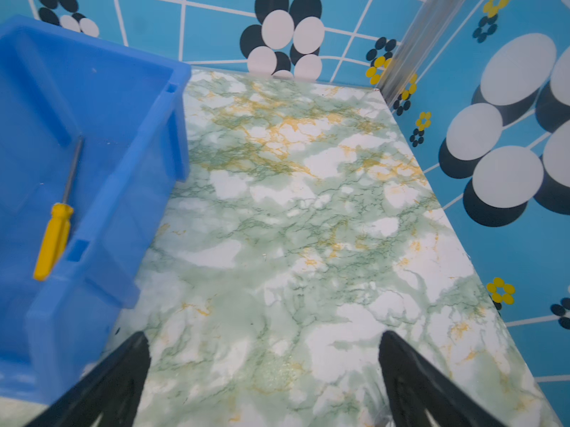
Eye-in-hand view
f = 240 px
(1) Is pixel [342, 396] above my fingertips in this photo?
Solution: No.
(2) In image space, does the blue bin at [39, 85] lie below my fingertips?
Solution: No.
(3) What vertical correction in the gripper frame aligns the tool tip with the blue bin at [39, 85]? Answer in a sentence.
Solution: Move the gripper 8.6 cm up.
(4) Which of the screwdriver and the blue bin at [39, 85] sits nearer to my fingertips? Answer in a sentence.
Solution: Closest is the screwdriver.
